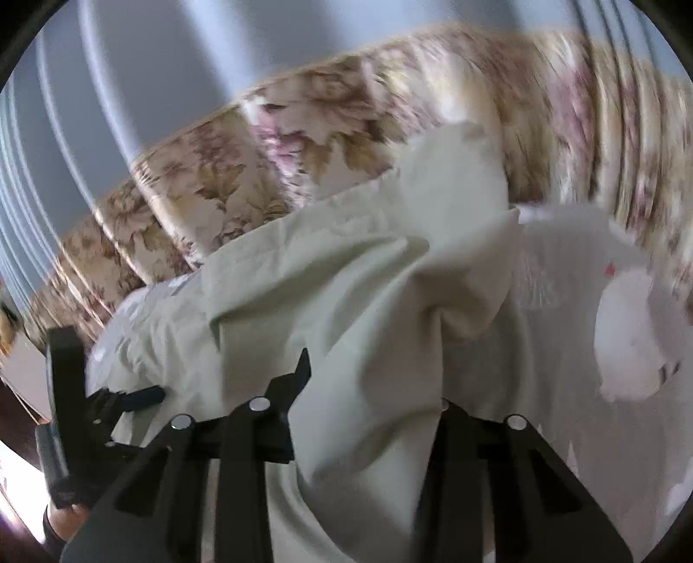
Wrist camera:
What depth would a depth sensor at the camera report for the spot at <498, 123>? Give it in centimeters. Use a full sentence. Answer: The distance between the lens and the spot at <498, 123> is 27.3 cm.
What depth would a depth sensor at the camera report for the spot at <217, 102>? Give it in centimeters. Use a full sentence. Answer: The distance between the lens and the spot at <217, 102> is 36.6 cm.
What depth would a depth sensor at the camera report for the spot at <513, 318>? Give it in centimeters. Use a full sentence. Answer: The distance between the lens and the spot at <513, 318> is 17.9 cm.
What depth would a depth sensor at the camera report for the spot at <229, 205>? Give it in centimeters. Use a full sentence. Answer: The distance between the lens and the spot at <229, 205> is 48.3 cm.
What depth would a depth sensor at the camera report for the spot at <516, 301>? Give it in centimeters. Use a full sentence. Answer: The distance between the lens and the spot at <516, 301> is 19.5 cm.
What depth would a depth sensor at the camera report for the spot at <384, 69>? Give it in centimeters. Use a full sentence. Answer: The distance between the lens and the spot at <384, 69> is 28.8 cm.
